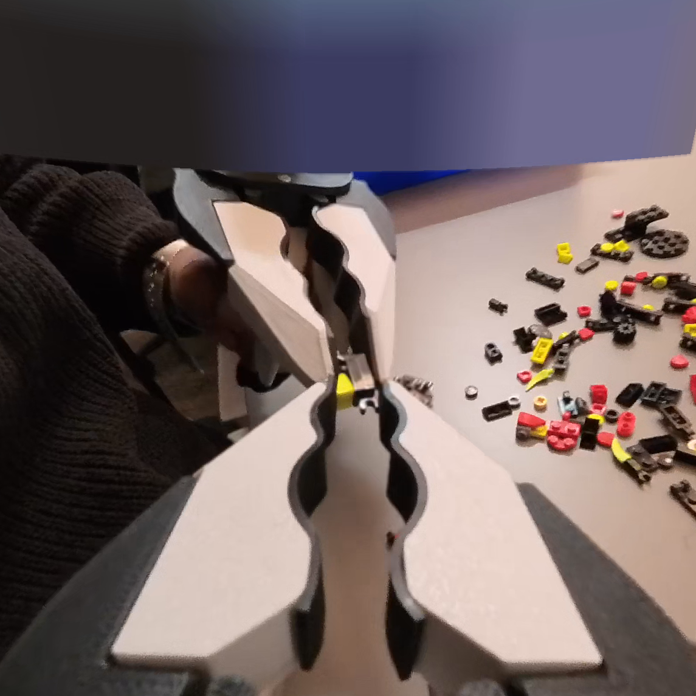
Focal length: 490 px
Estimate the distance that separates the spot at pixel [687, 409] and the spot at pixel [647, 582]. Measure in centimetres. 10.9
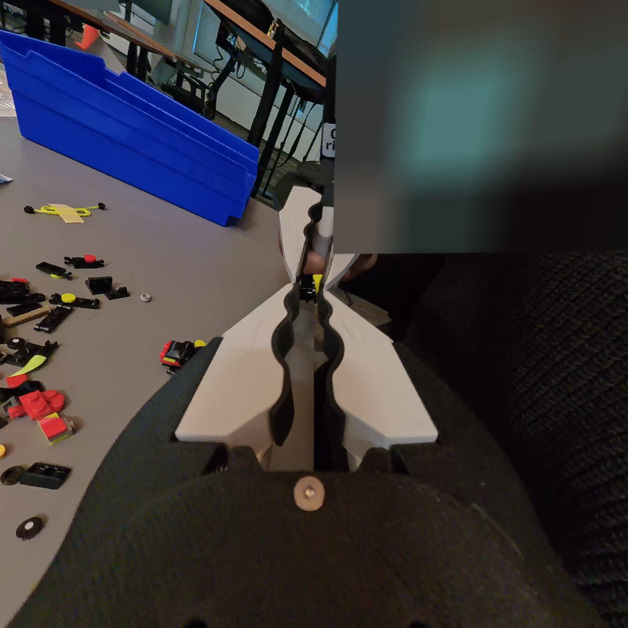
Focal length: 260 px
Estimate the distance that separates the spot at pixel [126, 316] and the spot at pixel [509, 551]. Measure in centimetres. 26.3
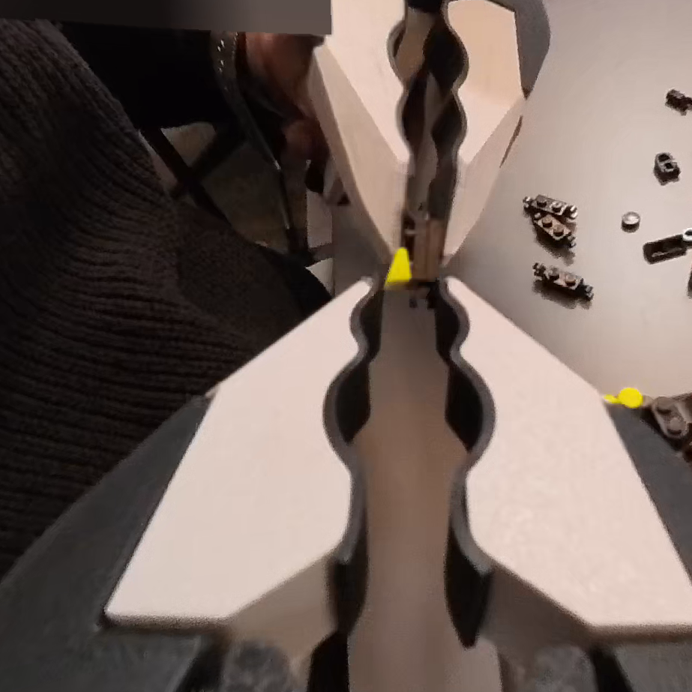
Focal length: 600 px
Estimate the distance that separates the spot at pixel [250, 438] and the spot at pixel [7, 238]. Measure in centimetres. 14.0
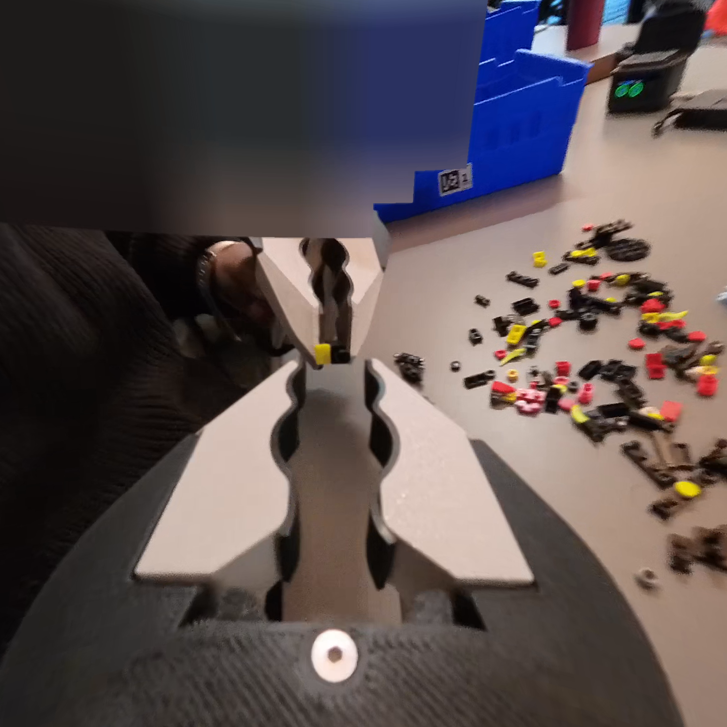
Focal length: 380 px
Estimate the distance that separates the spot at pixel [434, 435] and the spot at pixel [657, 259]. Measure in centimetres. 35.5
